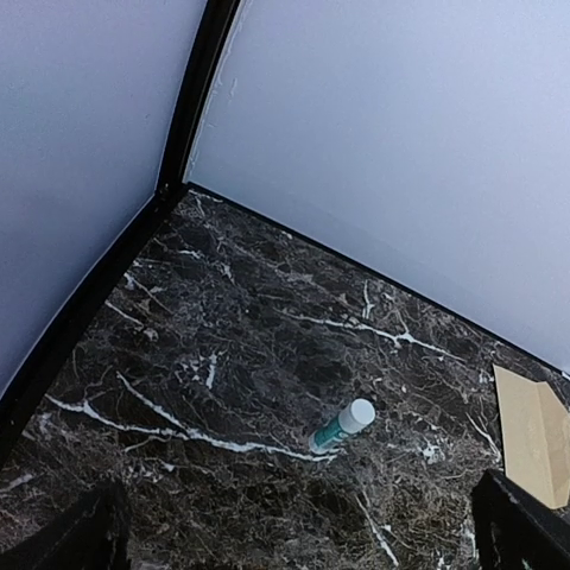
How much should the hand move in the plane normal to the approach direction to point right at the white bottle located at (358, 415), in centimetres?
The gripper should go 5 cm right and 14 cm down.
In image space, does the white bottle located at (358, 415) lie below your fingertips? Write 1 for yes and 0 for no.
0.
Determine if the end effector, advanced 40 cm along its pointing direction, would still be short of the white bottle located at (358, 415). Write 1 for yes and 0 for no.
0
